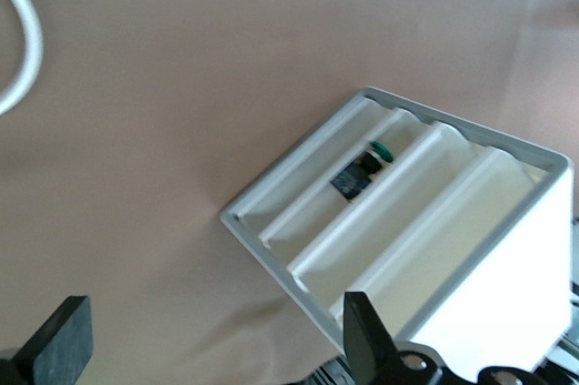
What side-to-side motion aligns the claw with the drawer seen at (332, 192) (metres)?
right: 0.115m
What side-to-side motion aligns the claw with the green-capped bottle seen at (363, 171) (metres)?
right: 0.151m
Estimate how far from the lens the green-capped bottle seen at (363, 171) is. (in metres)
around 0.521m
